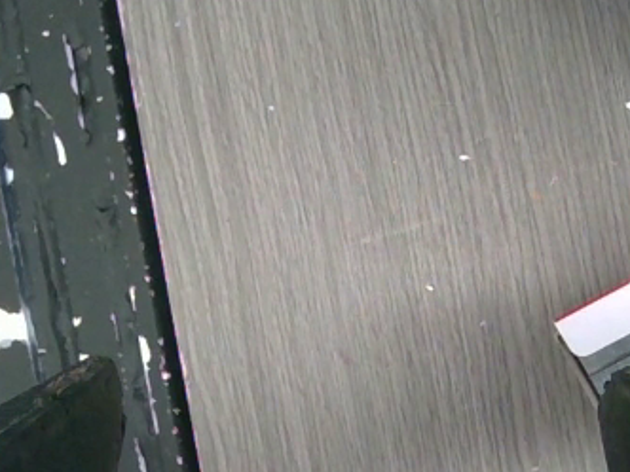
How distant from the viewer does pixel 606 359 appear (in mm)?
271

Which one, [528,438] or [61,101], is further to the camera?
[61,101]

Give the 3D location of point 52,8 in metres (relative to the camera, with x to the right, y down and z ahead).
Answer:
(-0.108, -0.094, 0.354)

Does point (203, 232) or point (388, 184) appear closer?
point (388, 184)

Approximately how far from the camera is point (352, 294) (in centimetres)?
31.2

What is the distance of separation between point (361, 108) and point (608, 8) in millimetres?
94

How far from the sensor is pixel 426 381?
30.3 cm

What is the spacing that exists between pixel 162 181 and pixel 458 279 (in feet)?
0.41

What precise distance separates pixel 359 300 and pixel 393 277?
0.02m

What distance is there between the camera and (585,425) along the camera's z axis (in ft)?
0.93

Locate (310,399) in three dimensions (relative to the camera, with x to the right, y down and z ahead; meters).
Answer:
(-0.001, 0.064, 0.318)

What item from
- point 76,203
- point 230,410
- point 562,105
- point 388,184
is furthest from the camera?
point 76,203

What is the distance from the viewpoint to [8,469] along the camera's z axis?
0.10 meters

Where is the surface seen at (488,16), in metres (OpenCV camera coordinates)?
(0.063, -0.079, 0.296)

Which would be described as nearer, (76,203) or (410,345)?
(410,345)

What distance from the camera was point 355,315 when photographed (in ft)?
1.02

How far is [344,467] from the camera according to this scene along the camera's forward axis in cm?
31.3

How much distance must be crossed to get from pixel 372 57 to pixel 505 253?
88 millimetres

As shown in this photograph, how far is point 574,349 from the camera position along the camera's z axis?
268mm

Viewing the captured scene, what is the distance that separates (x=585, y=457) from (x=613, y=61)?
5.52 inches

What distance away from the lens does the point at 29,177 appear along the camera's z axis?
358 millimetres

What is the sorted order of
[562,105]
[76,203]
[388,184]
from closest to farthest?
[562,105] < [388,184] < [76,203]

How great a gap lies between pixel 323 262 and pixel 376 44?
0.08 meters
